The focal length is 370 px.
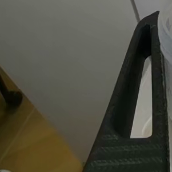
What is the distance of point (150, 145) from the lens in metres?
0.079

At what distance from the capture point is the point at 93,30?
0.578 meters

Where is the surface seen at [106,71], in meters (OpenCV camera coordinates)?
(0.038, -0.027, 0.682)

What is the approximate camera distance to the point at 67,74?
31.01 inches

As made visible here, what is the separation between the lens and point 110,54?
61.8 cm

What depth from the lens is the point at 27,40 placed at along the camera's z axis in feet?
2.442

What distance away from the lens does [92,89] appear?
78.9 centimetres

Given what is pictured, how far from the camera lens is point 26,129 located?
1.510m

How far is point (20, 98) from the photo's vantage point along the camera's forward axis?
5.259 feet

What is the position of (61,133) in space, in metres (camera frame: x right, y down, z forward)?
(-0.066, 0.140, 1.192)

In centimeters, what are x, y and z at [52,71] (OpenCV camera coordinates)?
(-6.5, -3.2, 81.6)

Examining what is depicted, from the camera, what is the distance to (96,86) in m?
0.761
